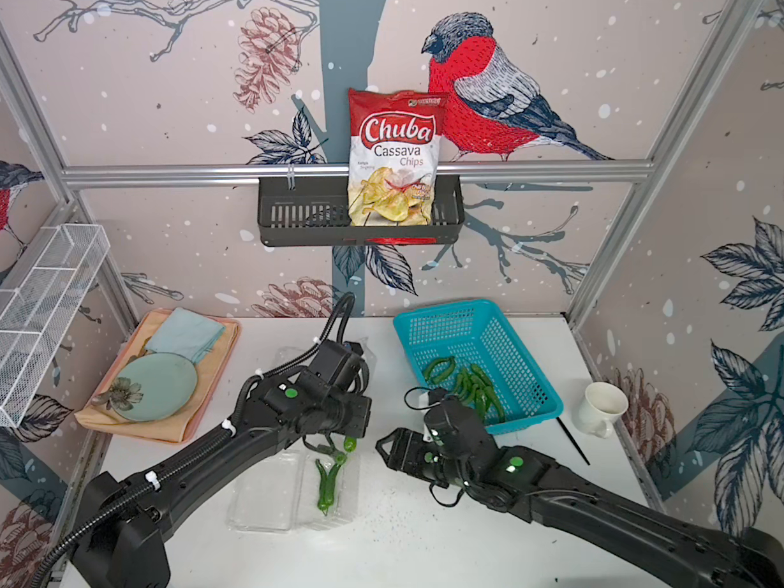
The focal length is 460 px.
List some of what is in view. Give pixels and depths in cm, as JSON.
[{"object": "white ceramic mug", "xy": [603, 402], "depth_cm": 96.4}, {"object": "Chuba cassava chips bag", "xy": [393, 179], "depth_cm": 87.3}, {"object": "black wire shelf basket", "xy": [291, 215], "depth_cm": 94.9}]
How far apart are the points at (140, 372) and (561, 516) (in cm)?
93.5
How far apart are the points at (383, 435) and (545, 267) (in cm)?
69.3
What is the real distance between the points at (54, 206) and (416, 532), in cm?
96.9
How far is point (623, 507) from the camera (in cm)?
49.2
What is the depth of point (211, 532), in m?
0.87
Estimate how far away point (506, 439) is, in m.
0.99
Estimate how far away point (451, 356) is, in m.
1.14
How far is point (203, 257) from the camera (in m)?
1.12
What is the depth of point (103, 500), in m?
0.44
